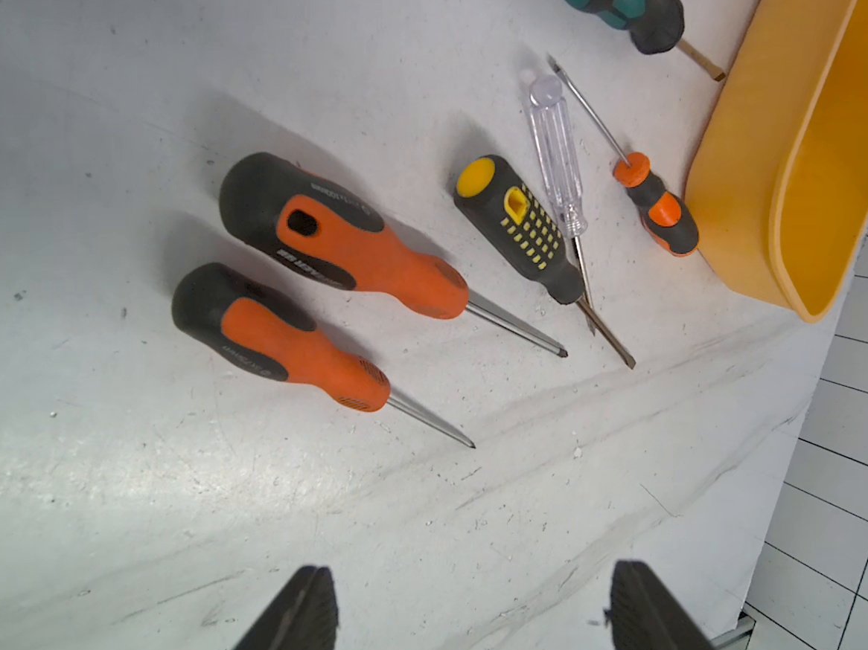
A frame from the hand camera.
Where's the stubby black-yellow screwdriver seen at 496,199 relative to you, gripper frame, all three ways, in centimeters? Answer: right: 1.5 / up: 3.1 / forward: 13.2
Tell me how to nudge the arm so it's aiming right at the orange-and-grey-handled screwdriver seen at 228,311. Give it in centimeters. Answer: left: 6.7 / up: 1.9
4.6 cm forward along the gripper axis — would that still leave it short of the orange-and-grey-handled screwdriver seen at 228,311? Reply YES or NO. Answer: YES.
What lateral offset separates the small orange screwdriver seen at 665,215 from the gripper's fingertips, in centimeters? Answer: right: 12.0
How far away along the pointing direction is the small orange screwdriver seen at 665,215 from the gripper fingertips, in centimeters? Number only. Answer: 21.8
